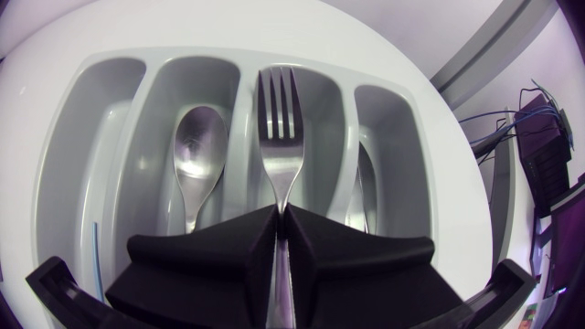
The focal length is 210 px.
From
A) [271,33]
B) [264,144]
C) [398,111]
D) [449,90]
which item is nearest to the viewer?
[264,144]

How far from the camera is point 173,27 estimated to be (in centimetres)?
20.3

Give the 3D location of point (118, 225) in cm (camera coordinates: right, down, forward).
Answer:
(-8.4, 3.6, 7.6)

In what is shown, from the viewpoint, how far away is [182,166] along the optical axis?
0.432 ft

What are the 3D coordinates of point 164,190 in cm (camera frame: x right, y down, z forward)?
(-8.6, 2.6, 13.1)

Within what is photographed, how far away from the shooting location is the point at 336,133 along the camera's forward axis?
0.13 m

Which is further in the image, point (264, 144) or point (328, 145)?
point (328, 145)

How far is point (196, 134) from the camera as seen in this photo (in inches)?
5.30

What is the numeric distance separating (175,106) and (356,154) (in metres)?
0.13

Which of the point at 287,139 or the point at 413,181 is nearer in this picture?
the point at 287,139

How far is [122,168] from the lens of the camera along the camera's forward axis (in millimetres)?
83

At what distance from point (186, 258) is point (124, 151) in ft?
0.27

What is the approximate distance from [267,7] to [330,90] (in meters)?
0.22

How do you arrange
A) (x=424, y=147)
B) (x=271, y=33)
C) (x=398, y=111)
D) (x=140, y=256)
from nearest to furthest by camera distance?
(x=140, y=256) → (x=424, y=147) → (x=398, y=111) → (x=271, y=33)

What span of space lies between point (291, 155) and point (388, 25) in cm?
49.7

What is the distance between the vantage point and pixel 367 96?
0.476 feet

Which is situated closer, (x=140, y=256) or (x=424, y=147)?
(x=140, y=256)

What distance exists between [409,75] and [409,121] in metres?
0.18

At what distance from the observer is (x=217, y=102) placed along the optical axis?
147 mm

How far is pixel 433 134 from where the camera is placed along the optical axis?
8.62 inches

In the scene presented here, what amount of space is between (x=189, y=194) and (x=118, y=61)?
0.382 feet

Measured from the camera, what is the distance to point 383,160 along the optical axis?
170mm

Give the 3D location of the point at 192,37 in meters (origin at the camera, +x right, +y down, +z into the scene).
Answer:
(-0.109, -0.139, 0.201)
